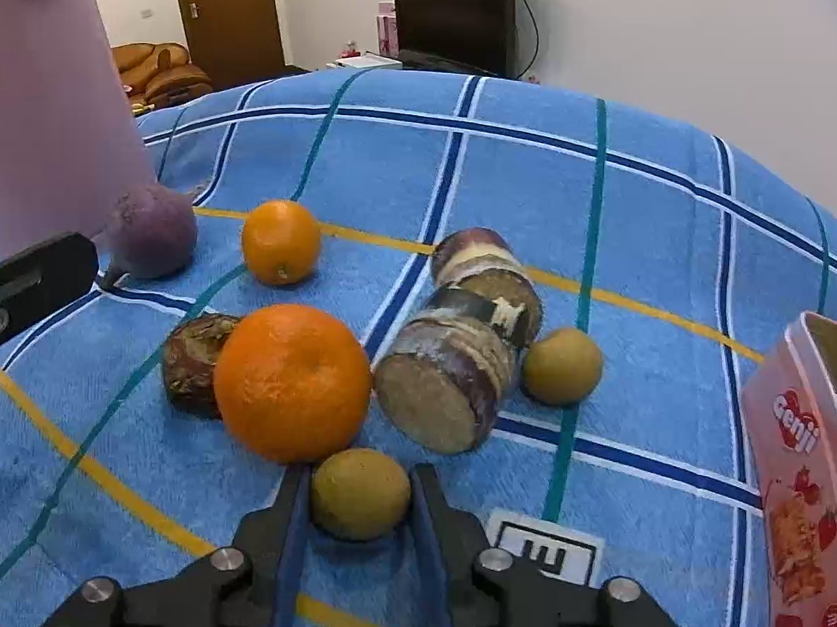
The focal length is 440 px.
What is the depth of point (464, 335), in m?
0.119
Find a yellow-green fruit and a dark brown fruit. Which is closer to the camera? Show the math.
Yellow-green fruit: at (360, 491), depth ≈ 10.7 cm
Dark brown fruit: at (192, 348), depth ≈ 14.4 cm
Comparison: 10.7 < 14.4
Answer: yellow-green fruit
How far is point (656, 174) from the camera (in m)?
0.170
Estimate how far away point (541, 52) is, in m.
1.158
